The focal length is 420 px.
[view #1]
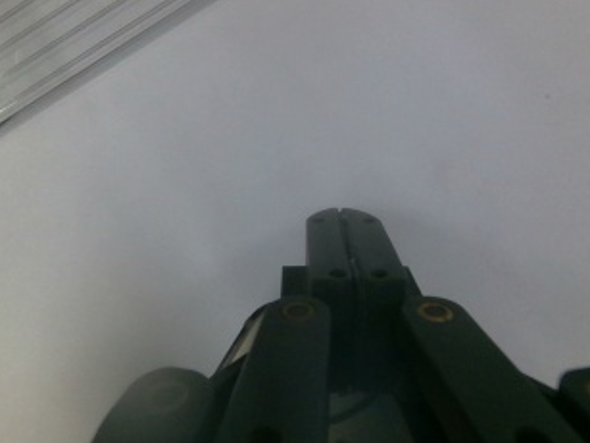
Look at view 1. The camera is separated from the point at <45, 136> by 13.3 centimetres.
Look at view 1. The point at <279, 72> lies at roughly 12.0 centimetres from the camera.
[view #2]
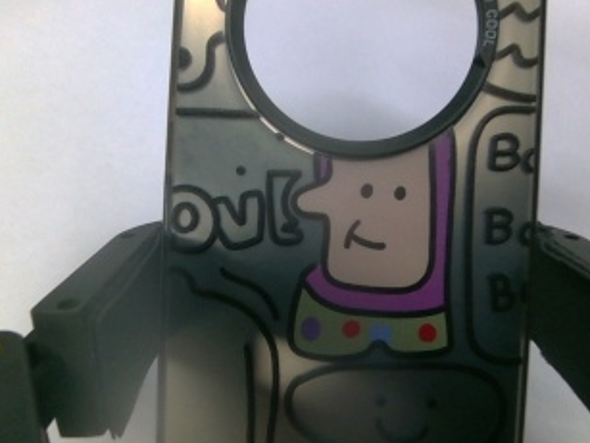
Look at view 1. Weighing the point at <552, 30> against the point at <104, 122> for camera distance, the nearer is the point at <552, 30>.
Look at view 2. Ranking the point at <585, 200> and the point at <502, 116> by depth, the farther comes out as the point at <585, 200>.
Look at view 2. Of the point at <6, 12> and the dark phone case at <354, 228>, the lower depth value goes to the dark phone case at <354, 228>.
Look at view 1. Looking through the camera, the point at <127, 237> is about 12.2 centimetres away.
